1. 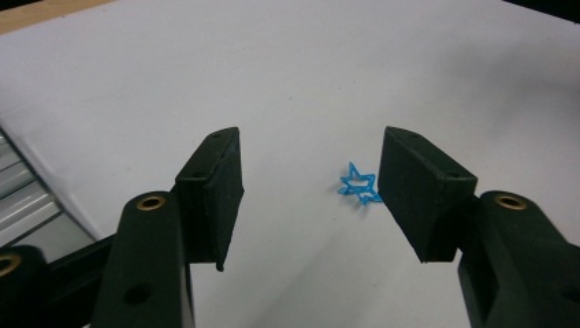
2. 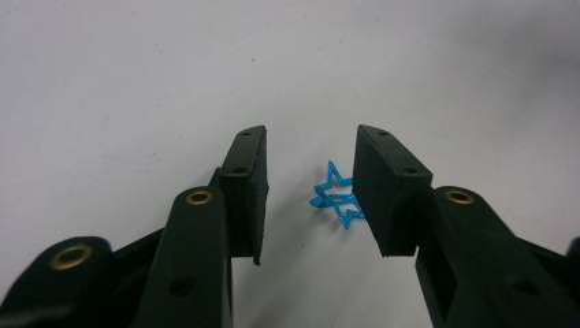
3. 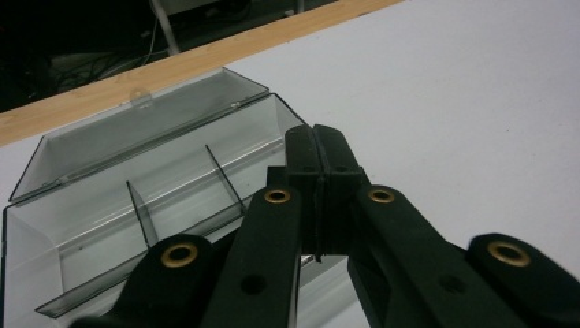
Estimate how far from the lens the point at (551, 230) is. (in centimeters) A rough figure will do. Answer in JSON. {"value_cm": 19}
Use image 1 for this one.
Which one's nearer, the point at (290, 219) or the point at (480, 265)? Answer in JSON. {"value": "point at (480, 265)"}
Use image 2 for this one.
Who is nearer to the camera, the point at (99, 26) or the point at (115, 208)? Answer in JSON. {"value": "point at (115, 208)"}
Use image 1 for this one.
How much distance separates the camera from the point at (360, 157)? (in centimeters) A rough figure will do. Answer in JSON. {"value_cm": 20}
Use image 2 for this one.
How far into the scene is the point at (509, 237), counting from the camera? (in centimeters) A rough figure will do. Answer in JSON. {"value_cm": 6}
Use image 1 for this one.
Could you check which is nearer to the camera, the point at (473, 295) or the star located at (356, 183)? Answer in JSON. {"value": "point at (473, 295)"}
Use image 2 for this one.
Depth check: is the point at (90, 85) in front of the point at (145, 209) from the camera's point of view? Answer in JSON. {"value": false}
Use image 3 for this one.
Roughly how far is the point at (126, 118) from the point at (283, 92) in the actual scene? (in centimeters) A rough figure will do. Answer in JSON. {"value_cm": 15}
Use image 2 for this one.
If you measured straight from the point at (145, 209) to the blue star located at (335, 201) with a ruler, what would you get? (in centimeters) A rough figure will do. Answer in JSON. {"value_cm": 8}
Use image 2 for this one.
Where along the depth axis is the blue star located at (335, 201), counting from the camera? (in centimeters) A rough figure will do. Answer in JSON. {"value_cm": 13}
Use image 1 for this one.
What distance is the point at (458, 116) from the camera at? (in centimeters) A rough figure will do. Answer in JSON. {"value_cm": 23}
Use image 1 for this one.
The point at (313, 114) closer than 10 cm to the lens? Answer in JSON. {"value": false}
